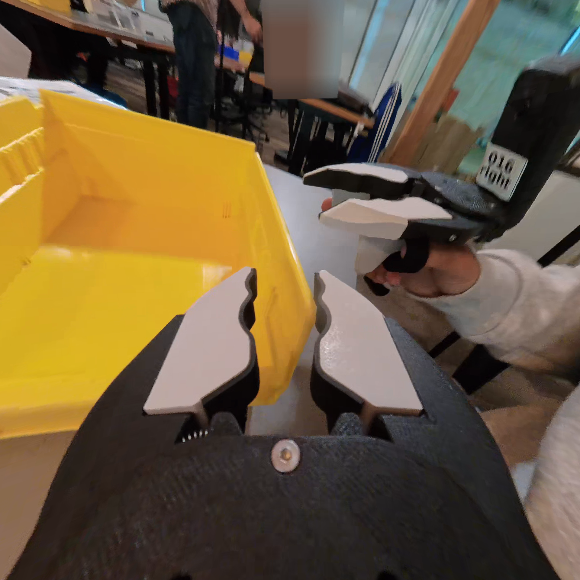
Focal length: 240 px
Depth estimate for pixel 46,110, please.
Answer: roughly 23.5 centimeters
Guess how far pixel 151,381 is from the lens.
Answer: roughly 6.9 centimeters
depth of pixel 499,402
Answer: roughly 120.6 centimeters
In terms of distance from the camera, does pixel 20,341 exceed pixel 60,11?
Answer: no
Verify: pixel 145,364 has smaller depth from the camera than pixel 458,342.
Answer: yes
